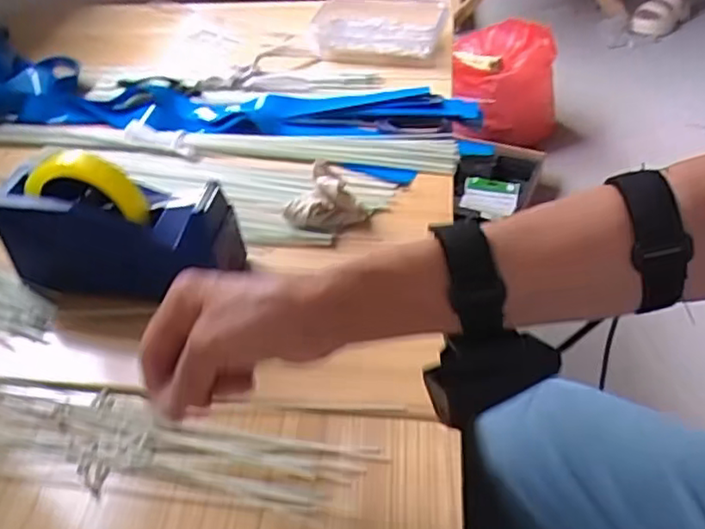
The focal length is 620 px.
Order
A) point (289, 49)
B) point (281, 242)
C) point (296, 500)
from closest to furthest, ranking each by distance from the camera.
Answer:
point (296, 500)
point (281, 242)
point (289, 49)

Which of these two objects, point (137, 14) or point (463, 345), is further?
point (137, 14)

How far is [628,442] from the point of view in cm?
42.0

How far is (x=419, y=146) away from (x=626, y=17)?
1522 millimetres

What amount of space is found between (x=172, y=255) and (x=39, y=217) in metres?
0.116

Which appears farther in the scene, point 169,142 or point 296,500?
point 169,142

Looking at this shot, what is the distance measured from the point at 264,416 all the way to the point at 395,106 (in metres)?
0.414

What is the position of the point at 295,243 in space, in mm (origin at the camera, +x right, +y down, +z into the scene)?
(-55, -20, 596)

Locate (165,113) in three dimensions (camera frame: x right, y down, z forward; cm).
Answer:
(-22.5, -18.2, 74.1)

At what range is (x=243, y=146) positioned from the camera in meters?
0.702

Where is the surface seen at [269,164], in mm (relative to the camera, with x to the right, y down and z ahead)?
(-92, -111, 689)

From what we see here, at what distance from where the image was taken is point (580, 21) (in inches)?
70.97

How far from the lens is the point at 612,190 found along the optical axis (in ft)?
1.100

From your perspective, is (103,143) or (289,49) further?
(289,49)

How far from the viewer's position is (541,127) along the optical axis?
5.006 ft

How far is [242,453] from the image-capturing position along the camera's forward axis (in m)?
0.438

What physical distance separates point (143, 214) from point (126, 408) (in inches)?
6.24

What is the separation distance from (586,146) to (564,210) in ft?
4.699

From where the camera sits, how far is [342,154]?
686 mm

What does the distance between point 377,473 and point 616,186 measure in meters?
0.239

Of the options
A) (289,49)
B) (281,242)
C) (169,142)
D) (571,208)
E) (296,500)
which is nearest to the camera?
(571,208)

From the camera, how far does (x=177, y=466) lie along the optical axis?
1.411 ft

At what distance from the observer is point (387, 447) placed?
1.456 ft
